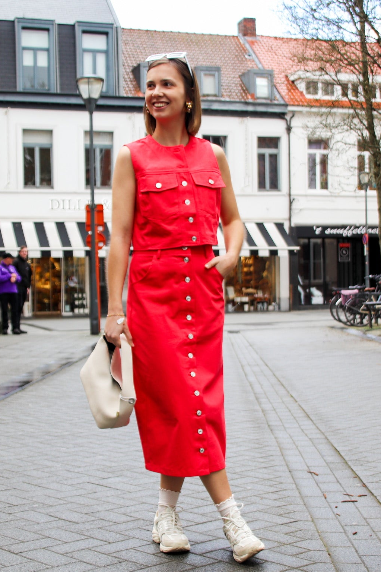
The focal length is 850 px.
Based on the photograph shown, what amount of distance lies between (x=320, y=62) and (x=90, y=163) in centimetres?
478

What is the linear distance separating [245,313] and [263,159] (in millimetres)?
6315

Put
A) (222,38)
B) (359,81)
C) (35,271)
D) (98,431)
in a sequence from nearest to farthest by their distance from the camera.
(98,431) → (359,81) → (35,271) → (222,38)

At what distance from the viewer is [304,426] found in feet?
21.6

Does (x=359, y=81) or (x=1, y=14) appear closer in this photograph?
(x=359, y=81)

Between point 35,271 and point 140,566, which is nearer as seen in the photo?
point 140,566

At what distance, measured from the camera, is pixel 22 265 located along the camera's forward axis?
19364 millimetres

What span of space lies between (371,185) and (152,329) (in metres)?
15.6

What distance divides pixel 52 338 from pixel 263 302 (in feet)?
53.8

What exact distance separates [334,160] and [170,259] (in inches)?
1214

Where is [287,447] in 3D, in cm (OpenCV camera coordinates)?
(67, 111, 578)

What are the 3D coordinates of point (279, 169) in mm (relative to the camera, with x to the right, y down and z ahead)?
(3457, -4508, 32862)

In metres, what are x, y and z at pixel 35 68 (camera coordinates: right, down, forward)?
(-5.49, -7.70, 30.13)

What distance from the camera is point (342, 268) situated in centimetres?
3371

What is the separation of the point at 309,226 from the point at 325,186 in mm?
1766

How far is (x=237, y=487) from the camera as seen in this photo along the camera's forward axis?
15.0 ft

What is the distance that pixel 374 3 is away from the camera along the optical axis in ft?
50.2

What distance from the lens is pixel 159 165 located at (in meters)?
3.44

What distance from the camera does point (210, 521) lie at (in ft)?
13.0

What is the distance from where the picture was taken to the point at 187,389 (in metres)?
3.31

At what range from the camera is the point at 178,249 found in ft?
11.1

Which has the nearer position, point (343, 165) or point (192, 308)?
point (192, 308)

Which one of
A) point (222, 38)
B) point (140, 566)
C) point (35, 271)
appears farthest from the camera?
point (222, 38)
